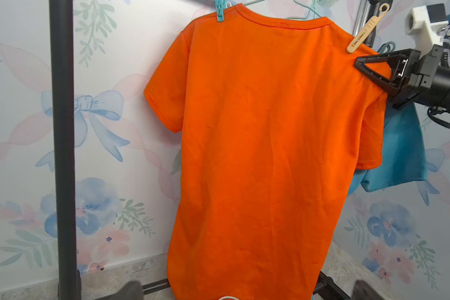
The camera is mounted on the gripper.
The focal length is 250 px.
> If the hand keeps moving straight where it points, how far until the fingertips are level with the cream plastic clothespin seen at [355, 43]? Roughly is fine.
~14 inches
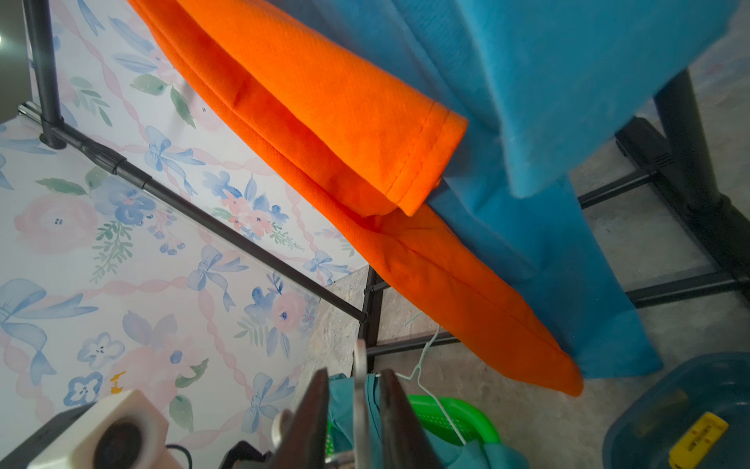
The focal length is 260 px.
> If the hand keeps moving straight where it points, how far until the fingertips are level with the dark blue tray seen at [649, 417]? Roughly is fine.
~3 inches
